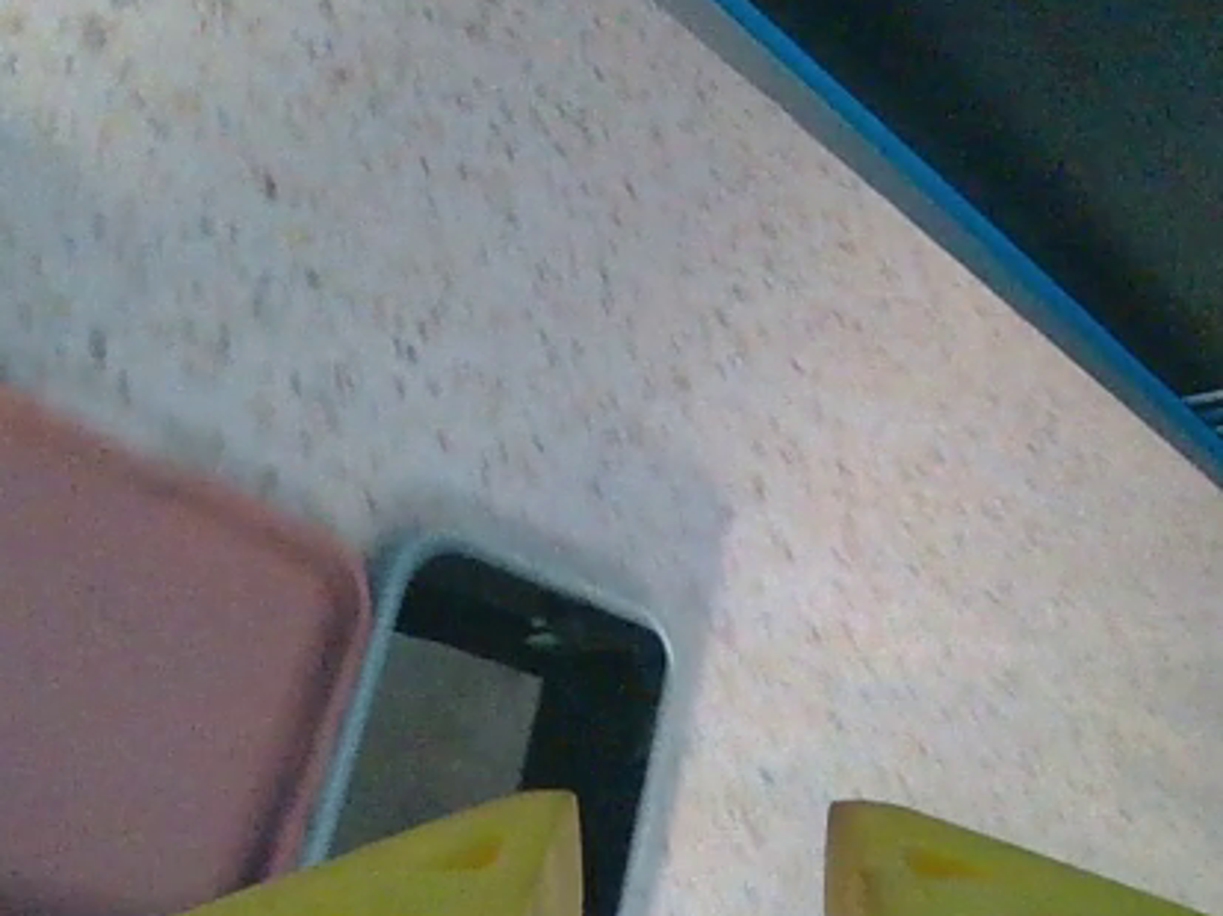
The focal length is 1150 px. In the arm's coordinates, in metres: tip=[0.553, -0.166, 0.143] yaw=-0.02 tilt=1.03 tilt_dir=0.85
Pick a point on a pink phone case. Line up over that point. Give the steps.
Pink phone case: at (10, 651)
Spot straight below the gripper: (109, 793)
Offset right in the picture ≈ -0.017 m
Offset up in the picture ≈ 0.021 m
Picture right, in the arm's axes = (cos(yaw), sin(yaw)) = (cos(-0.02), sin(-0.02)) = (1.000, -0.020)
Picture up, in the arm's axes = (-sin(yaw), cos(yaw)) = (0.020, 1.000)
Move = offset right · picture right + offset up · picture up = -0.017 · (1.000, -0.020) + 0.021 · (0.020, 1.000) = (-0.017, 0.021) m
Goal = tip + move = (0.553, -0.166) + (-0.017, 0.021) = (0.536, -0.145) m
Length of the move = √((-0.017)² + 0.021²) = 0.027 m
Already lined up (within 0.02 m)? 0.027 ≥ 0.02, so no
